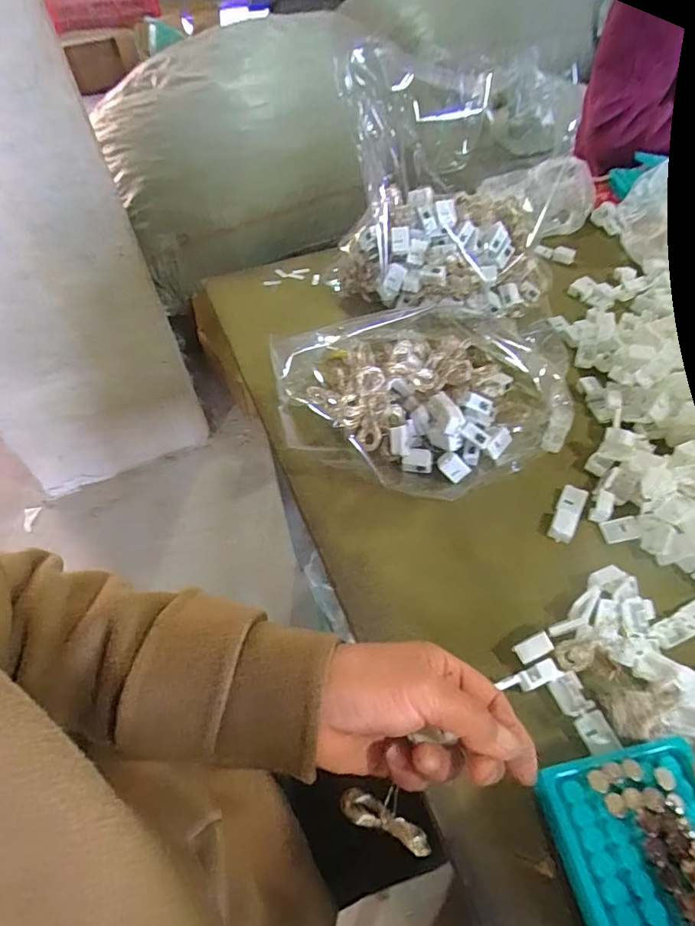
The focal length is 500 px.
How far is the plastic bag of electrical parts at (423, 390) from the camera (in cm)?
45.9
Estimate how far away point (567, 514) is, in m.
0.42
